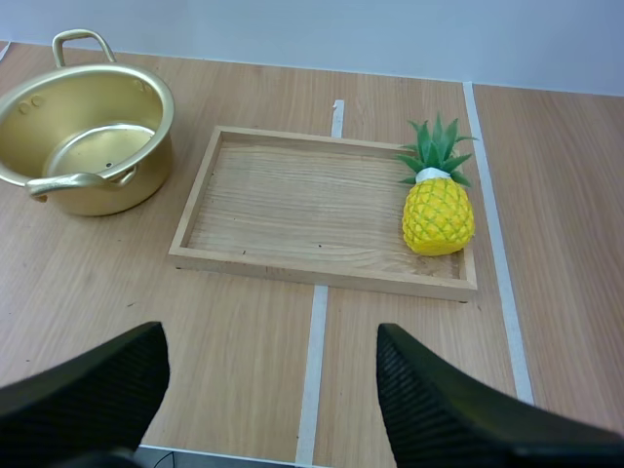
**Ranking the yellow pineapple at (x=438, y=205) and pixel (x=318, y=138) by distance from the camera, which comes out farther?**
pixel (x=318, y=138)

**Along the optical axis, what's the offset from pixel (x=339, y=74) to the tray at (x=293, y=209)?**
-12.6 cm

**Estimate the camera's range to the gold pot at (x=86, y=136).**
40.8 cm

